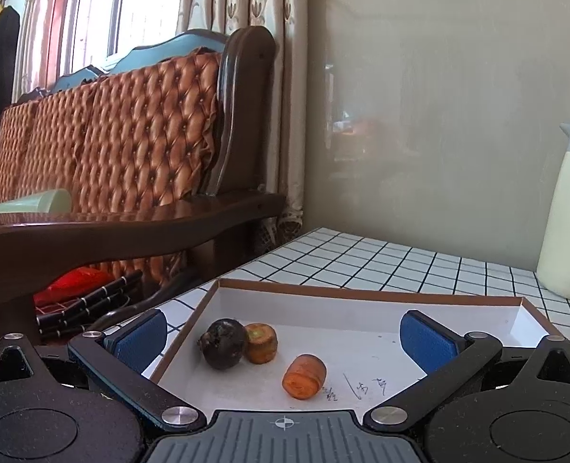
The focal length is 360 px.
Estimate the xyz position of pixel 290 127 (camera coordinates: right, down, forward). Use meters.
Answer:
(0.010, -0.205, 0.682)

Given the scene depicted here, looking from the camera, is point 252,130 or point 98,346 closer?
point 98,346

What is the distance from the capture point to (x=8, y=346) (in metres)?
0.071

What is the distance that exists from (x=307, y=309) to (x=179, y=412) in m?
0.282

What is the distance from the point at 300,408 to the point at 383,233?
1.613 feet

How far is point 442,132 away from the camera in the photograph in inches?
22.80

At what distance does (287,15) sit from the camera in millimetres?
629

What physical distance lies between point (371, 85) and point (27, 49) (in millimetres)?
1687

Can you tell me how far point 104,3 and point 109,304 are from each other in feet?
5.130

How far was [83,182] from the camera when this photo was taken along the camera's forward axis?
0.785 m

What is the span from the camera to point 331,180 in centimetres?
71.3

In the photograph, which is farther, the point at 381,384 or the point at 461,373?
the point at 381,384

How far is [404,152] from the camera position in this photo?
62.6 cm

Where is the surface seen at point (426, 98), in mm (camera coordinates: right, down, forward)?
(257, -242, 581)

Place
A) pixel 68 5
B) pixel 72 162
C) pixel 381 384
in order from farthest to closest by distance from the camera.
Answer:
pixel 68 5 → pixel 72 162 → pixel 381 384

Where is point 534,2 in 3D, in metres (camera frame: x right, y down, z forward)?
(0.448, -0.410, 0.421)

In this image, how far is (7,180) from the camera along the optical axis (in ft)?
3.722

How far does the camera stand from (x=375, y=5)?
0.581 metres

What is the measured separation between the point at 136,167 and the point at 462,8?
71.0cm

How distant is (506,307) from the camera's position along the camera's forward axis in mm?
314

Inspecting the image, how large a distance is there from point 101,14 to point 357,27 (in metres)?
1.440

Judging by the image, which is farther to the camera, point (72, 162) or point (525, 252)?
point (72, 162)

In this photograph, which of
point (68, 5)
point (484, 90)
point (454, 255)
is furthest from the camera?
point (68, 5)
